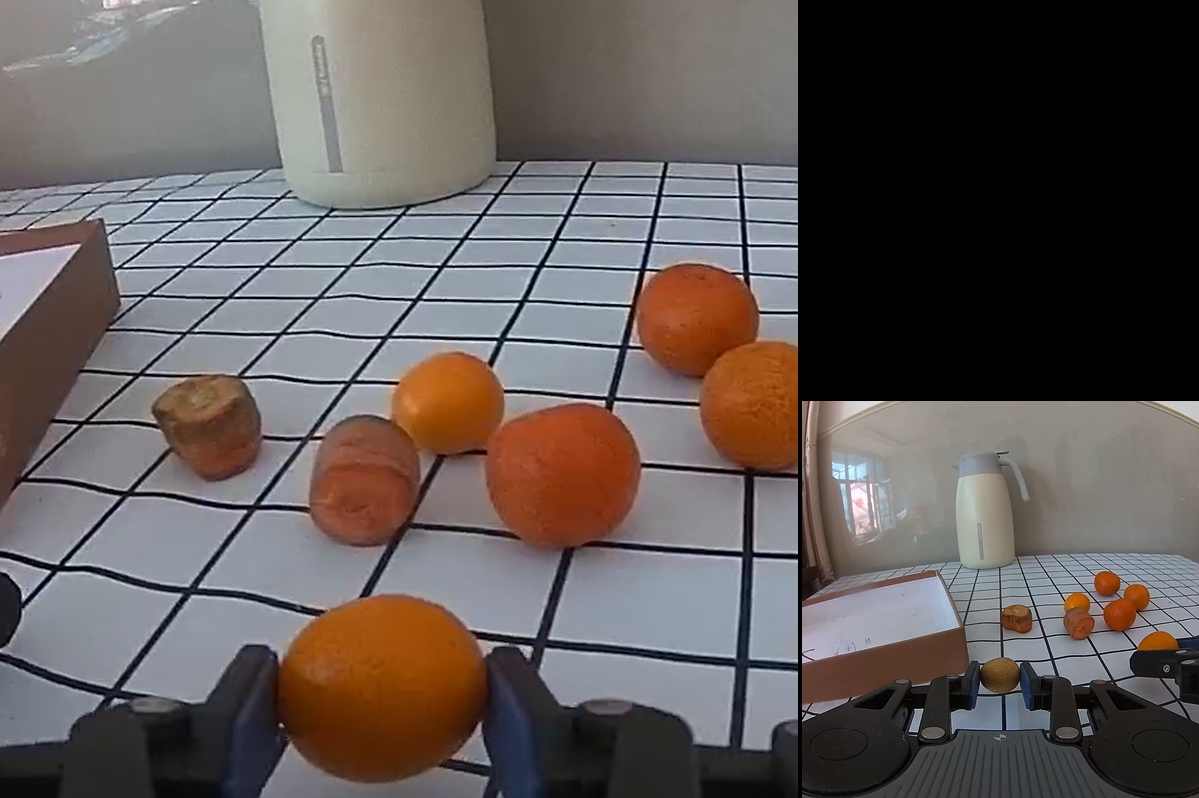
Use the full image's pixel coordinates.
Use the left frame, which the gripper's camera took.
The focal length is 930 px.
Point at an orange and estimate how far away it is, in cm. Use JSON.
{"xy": [384, 686], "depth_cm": 12.7}
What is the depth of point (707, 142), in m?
0.562
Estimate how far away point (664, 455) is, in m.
0.271
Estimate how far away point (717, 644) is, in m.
0.200
